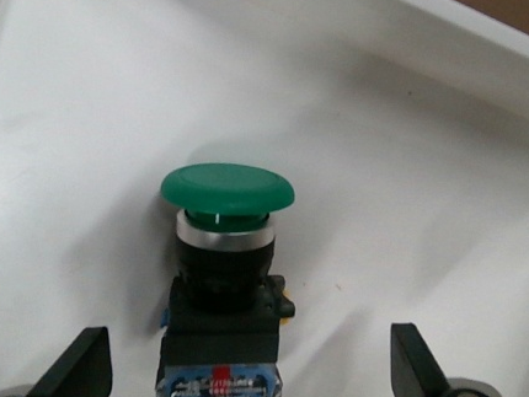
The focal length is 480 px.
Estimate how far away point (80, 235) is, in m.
0.155
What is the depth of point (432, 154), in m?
0.179
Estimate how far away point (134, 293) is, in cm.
16.3
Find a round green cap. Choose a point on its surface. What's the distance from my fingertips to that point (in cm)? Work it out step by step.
Where the fingertips would meet: at (250, 333), depth ≈ 16.4 cm
Round green cap: at (209, 188), depth ≈ 13.5 cm
Ahead = object depth - fingertip depth = 13.5 - 16.4 = -2.9 cm
Right of the fingertips ≈ -1.0 cm
Down from the fingertips ≈ -5.2 cm
Straight-line distance = √(ahead² + right² + down²) = √((-2.9)² + (-1.0)² + (-5.2)²) = 6.0 cm
